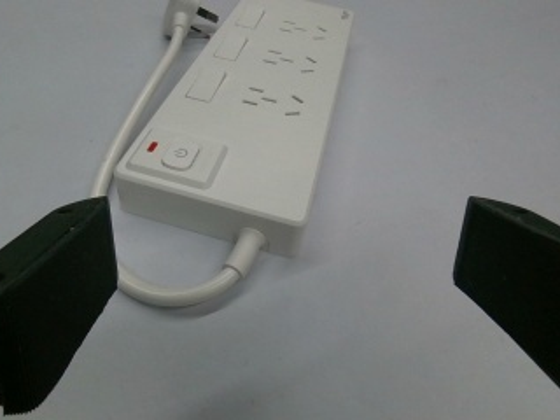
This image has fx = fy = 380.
Is the surface at <504, 137> less than 40 centimeters out from the lens? Reply YES or NO.
YES.
quick q: the surface at <256, 314> farther from cam than the strip at <240, 132>? Reply YES or NO.
NO.
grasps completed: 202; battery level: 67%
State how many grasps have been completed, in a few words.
202 grasps
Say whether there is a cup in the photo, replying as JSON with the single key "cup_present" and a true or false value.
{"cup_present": false}
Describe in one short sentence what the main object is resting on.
The white power strip is resting on a plain pale surface.
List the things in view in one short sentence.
A white power strip with its cord and plug, a pale surface, and two dark gripper fingers are in view.
In this picture, how far from the camera is the surface at <343, 126>?
23.6 centimeters.
